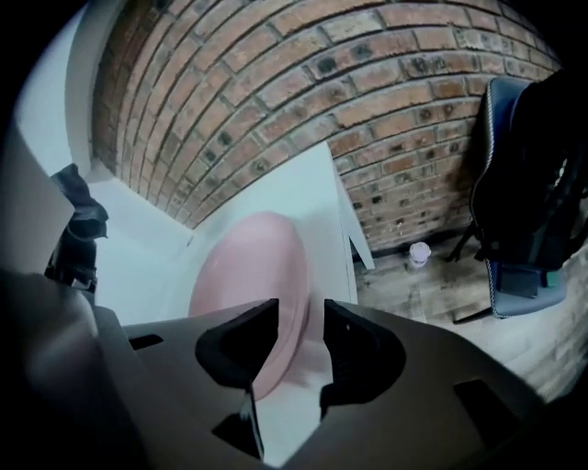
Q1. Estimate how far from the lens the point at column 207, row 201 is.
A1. 48.8 cm

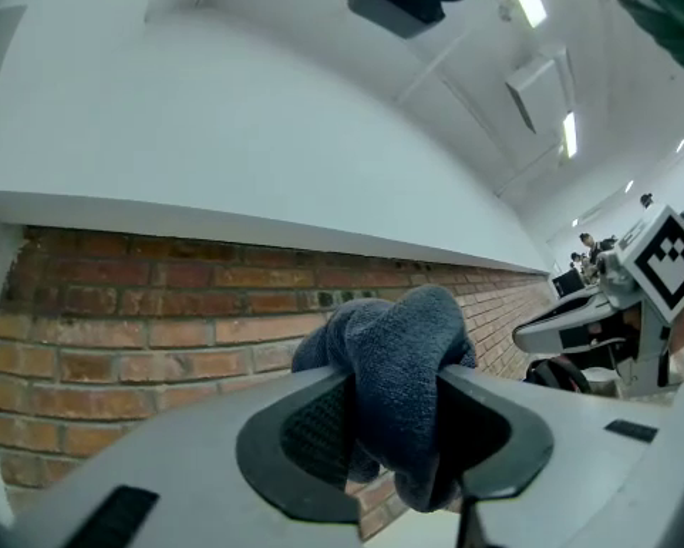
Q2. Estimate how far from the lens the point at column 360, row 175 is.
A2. 60.9 cm

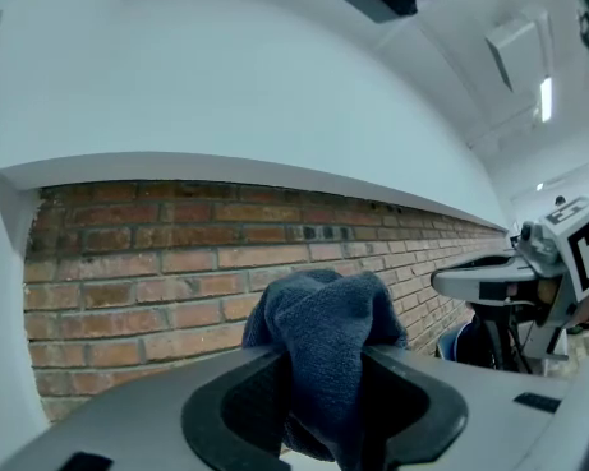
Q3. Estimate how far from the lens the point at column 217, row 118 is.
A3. 36.1 cm

